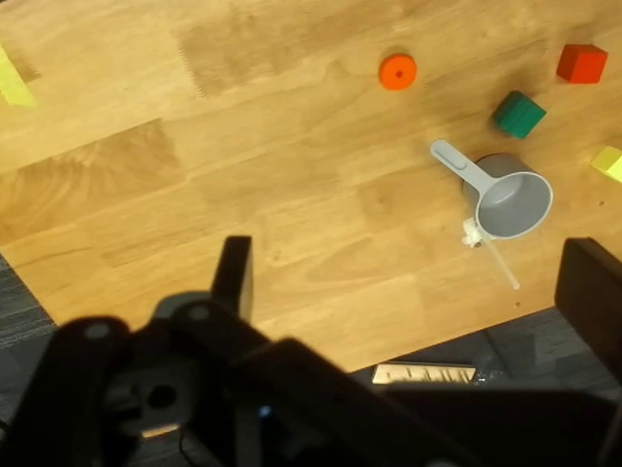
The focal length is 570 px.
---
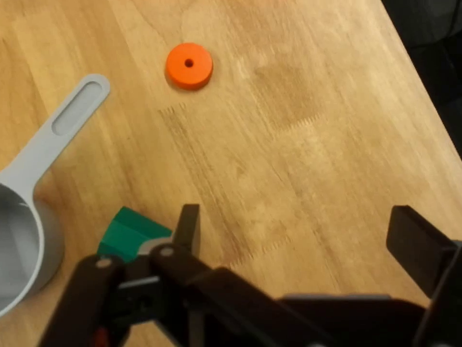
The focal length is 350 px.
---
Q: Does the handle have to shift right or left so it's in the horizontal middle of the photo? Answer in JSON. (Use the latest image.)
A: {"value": "right"}
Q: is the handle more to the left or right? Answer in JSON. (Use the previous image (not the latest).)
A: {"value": "right"}
